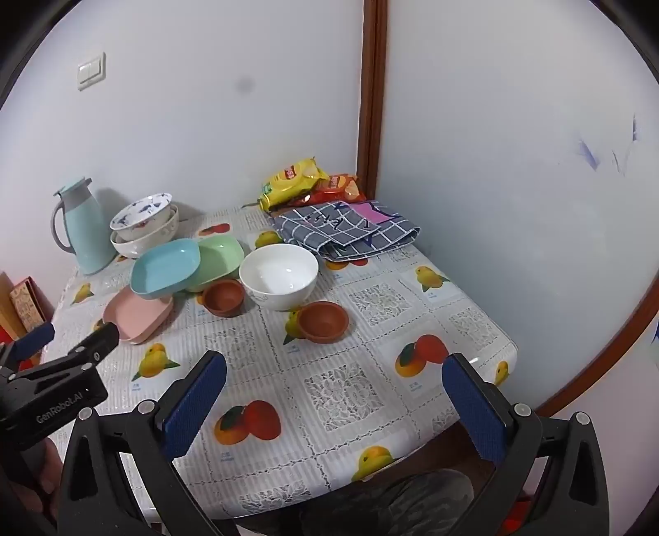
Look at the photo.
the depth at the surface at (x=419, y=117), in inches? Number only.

21.1

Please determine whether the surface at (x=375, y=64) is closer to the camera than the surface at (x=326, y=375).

No.

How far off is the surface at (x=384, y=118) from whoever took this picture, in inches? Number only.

25.8

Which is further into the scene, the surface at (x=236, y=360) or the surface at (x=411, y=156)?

surface at (x=411, y=156)

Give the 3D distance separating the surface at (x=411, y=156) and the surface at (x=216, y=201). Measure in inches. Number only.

22.4

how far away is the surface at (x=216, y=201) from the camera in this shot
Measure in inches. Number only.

25.9

